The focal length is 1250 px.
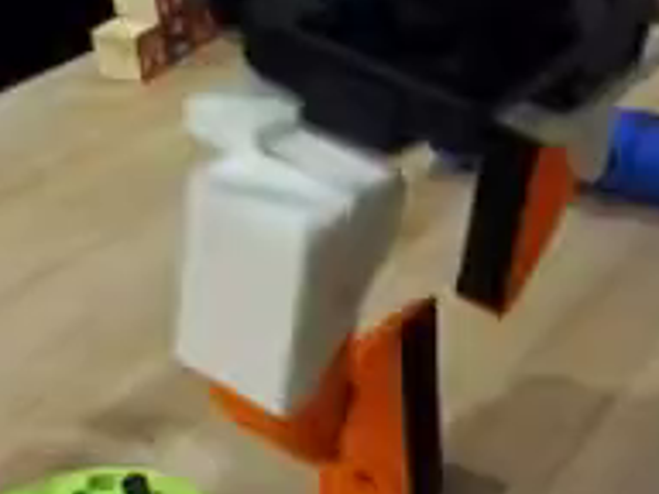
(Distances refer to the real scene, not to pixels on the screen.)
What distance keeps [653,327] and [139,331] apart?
21.8cm

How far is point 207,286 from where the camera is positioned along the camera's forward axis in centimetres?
29.1

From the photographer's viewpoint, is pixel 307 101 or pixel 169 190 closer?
pixel 307 101

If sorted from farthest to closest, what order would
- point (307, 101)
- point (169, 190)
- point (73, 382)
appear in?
point (169, 190) → point (73, 382) → point (307, 101)

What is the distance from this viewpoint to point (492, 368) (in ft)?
1.639

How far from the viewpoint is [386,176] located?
0.294 metres

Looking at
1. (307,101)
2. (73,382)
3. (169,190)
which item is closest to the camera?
(307,101)

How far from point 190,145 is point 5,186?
0.322 feet

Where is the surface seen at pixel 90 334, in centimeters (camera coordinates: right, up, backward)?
(-9.9, -3.8, -54.8)

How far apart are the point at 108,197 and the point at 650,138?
274 mm

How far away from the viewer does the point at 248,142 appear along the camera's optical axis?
0.944 feet

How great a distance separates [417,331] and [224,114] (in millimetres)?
116

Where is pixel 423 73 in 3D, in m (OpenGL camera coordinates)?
(0.021, 0.037, -0.276)

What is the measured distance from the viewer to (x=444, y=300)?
0.548 m

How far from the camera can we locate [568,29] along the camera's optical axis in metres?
0.297

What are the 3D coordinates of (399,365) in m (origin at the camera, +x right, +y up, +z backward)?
(0.022, -0.036, -0.380)

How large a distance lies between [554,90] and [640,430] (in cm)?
19.9

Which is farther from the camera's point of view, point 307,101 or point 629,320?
point 629,320

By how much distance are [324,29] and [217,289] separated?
0.208ft

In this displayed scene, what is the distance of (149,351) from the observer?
53.1 centimetres

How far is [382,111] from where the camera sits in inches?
10.97

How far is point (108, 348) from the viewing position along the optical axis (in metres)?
0.536
